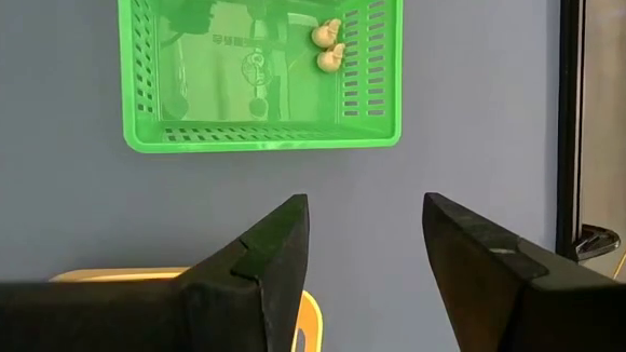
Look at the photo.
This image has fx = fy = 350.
Would moving the gripper 6 cm in its pointing direction leave it still before the green basket at 229,91?
Yes.
The green basket at 229,91, left of the hand or right of it?
Left.
In the wrist camera image, does the gripper need to move up or down to point straight at the green basket at 229,91?
Up.
